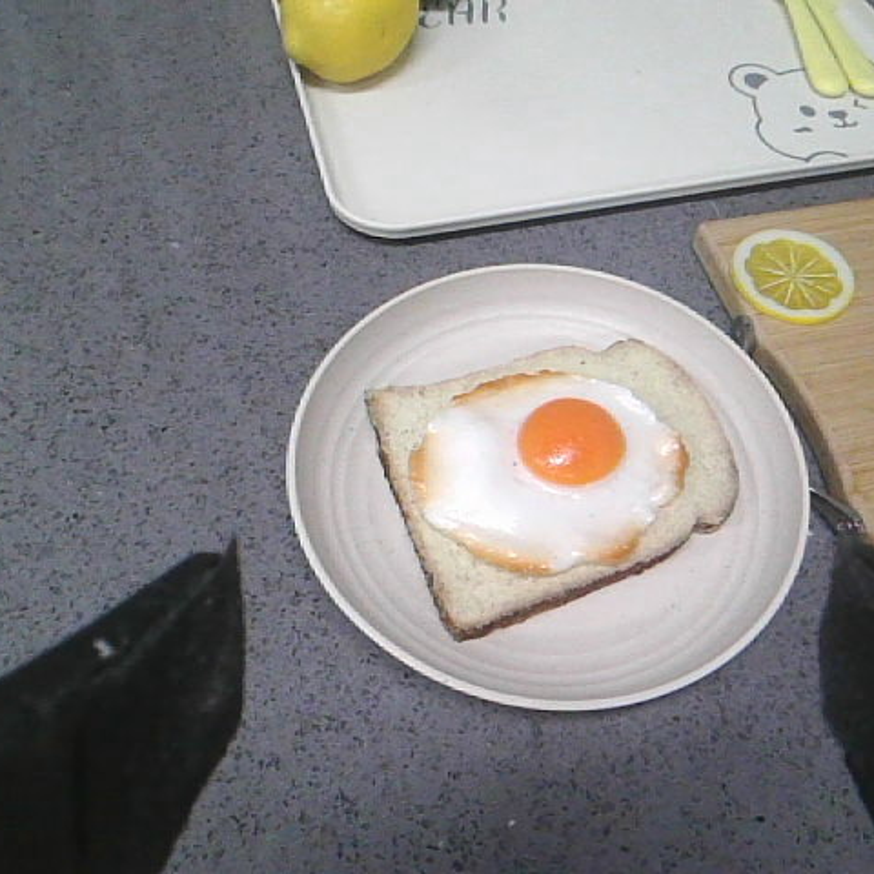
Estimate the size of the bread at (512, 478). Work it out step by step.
Real span ≈ 13.3 cm
Edge pixels: (405, 520), (709, 403)
Apparent span = √((709 − 405)² + (520 − 403)²) = 326 px
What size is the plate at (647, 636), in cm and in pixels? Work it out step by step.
Real span ≈ 19.5 cm
Edge pixels: (288, 487), (805, 487)
Apparent span = 805 − 288 = 517 px
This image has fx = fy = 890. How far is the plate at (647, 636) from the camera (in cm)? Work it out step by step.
Depth = focal length × real span ÷ apparent span = 890 × 19.5 ÷ 517 = 33.6 cm
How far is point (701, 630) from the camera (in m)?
0.320
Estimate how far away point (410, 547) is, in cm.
33.7
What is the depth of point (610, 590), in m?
0.334
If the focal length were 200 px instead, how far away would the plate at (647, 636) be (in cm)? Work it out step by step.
Depth = focal length × real span ÷ apparent span = 200 × 19.5 ÷ 517 = 7.5 cm
